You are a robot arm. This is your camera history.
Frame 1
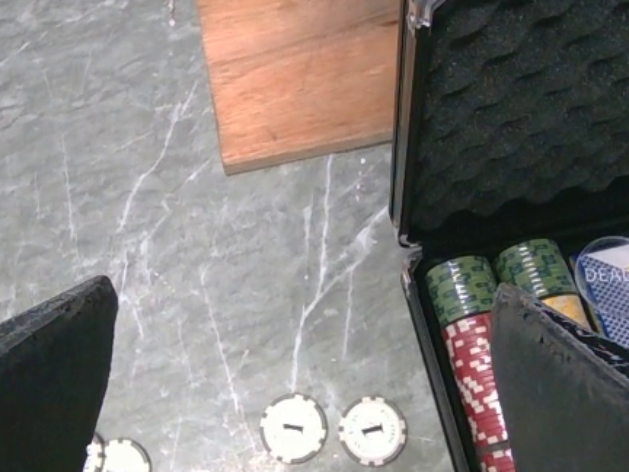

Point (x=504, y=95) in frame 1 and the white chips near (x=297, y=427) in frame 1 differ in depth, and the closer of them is point (x=504, y=95) in frame 1.
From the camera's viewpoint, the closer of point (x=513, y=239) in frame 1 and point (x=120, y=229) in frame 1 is point (x=513, y=239) in frame 1.
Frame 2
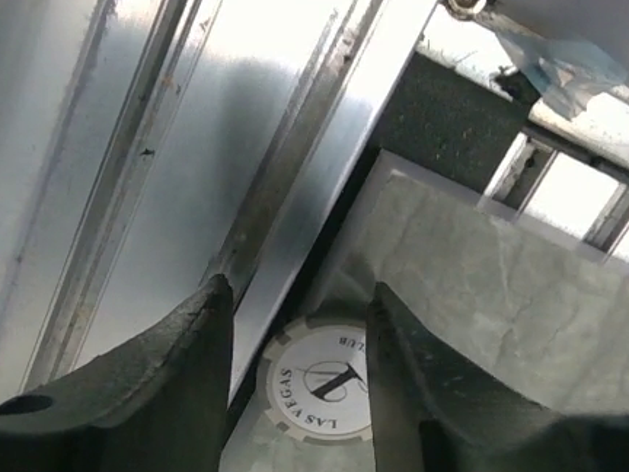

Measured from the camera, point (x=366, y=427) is 17 cm away.
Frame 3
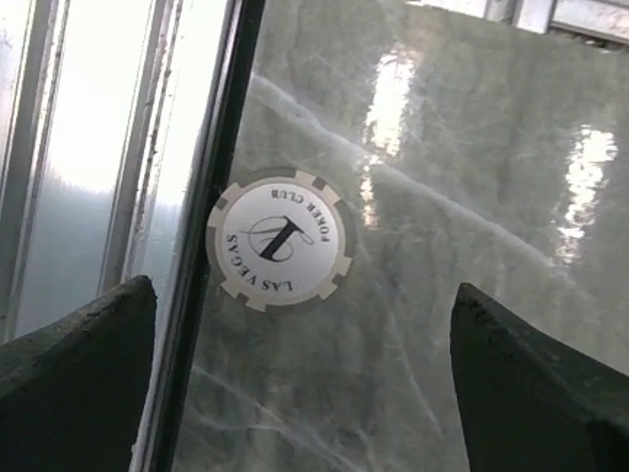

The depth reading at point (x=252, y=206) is 17 cm.
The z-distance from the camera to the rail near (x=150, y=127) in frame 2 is 13 cm.
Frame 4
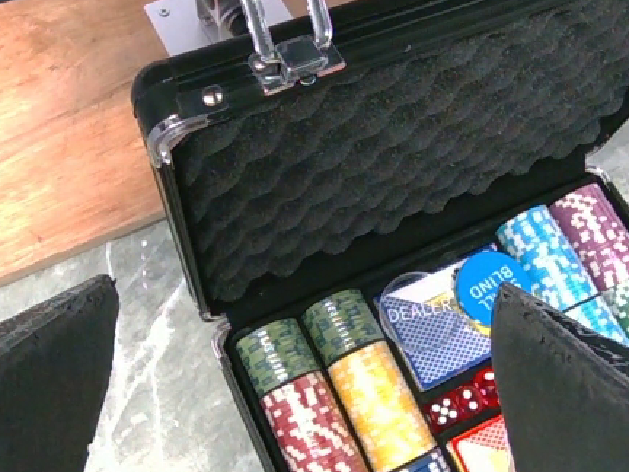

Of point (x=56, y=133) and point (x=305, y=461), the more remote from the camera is point (x=56, y=133).
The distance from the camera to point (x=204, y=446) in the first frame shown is 38 cm.
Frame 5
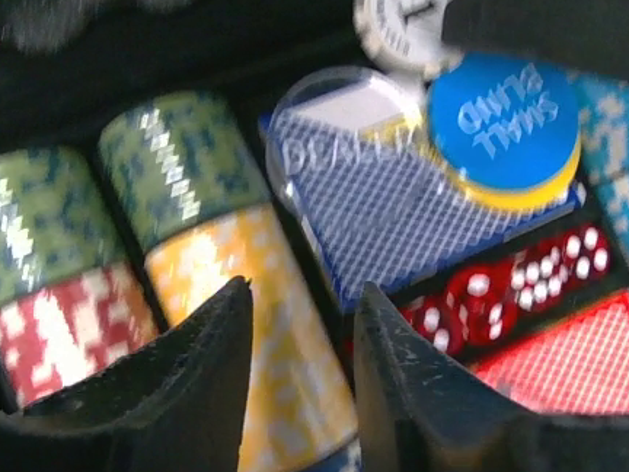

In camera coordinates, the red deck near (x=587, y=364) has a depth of 20 cm.
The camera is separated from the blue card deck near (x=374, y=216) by 19 cm.
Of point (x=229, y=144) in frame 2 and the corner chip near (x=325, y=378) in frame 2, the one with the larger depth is the corner chip near (x=325, y=378) in frame 2.
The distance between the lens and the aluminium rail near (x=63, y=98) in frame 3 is 16 cm.
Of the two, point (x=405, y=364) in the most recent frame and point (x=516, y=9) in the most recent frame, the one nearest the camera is point (x=405, y=364) in the most recent frame.
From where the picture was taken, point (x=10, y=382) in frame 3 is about 9 cm away.
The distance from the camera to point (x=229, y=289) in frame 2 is 14 cm.
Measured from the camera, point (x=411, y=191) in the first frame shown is 33 cm away.
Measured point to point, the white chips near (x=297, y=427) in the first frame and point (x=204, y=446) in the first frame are 6 cm apart.
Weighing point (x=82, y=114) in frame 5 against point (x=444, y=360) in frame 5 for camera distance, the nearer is point (x=444, y=360) in frame 5.
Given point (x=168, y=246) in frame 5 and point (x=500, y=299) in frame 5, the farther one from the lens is point (x=500, y=299) in frame 5.
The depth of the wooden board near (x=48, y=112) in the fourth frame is 44 cm.
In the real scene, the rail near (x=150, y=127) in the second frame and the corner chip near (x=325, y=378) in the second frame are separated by 8 cm, point to point.
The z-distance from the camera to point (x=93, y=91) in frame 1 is 49 cm.
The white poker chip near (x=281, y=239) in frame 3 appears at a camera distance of 17 cm.
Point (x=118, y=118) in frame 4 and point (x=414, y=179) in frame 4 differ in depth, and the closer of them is point (x=414, y=179) in frame 4.
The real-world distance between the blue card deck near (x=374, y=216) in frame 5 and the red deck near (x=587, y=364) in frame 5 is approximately 8 cm.
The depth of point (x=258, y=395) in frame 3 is 18 cm.
